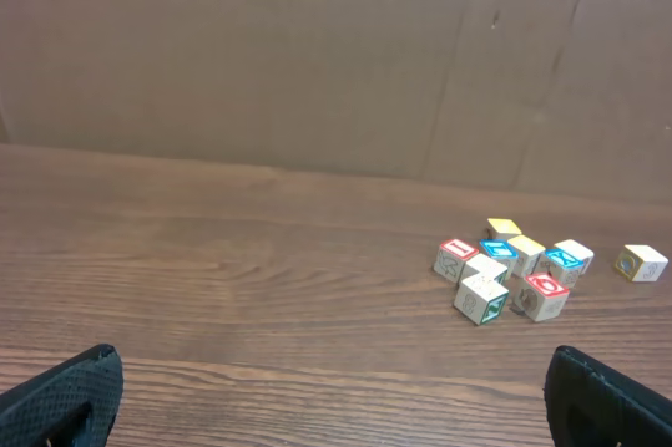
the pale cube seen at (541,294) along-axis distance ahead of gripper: 225 mm
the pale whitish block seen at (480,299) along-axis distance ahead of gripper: 214 mm
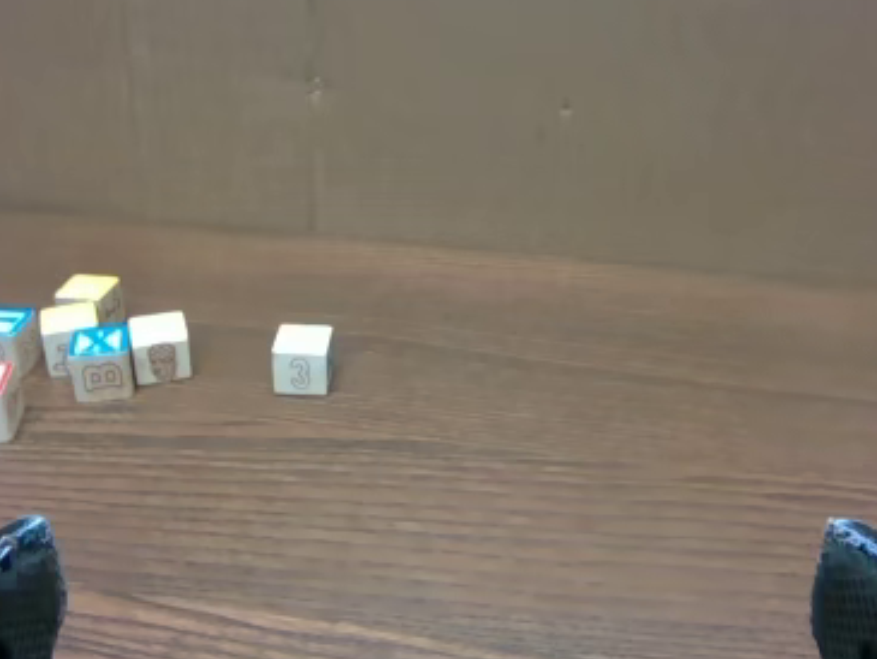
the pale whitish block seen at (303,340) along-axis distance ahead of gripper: 310 mm
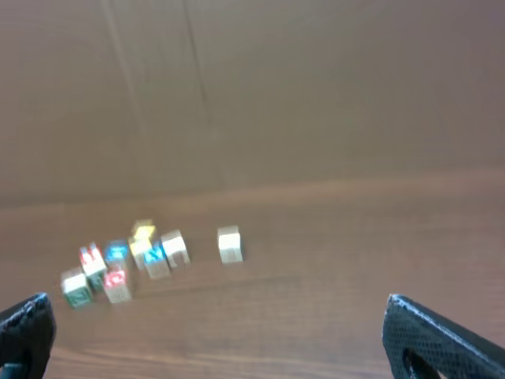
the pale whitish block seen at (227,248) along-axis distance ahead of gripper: 327 mm
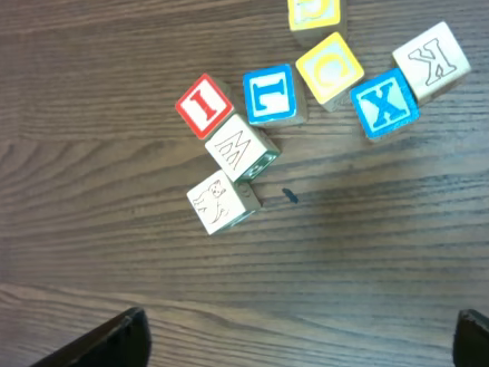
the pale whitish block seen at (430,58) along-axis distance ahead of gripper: 129 mm
